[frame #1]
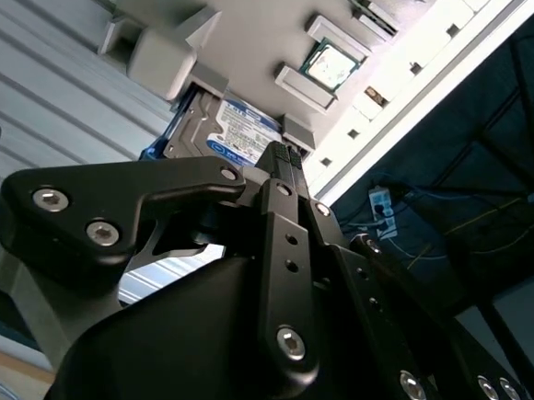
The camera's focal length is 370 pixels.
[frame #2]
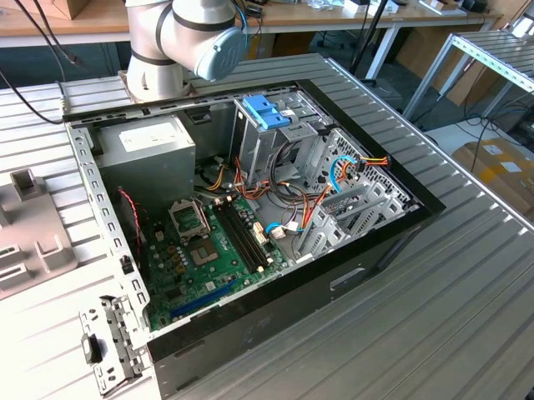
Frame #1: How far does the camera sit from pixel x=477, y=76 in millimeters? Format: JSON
{"estimate_mm": 1104}
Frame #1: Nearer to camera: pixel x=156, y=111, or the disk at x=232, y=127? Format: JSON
{"estimate": "disk at x=232, y=127"}
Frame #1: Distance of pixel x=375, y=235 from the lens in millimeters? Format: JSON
{"estimate_mm": 1439}
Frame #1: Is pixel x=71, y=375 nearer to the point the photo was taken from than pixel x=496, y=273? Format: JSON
{"estimate": true}
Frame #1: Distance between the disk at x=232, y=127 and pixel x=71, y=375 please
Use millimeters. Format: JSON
{"estimate_mm": 238}
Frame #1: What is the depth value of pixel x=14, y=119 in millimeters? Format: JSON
{"estimate_mm": 360}
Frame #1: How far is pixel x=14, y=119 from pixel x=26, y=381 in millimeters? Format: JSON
{"estimate_mm": 580}
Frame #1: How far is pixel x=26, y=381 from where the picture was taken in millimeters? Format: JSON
{"estimate_mm": 690}
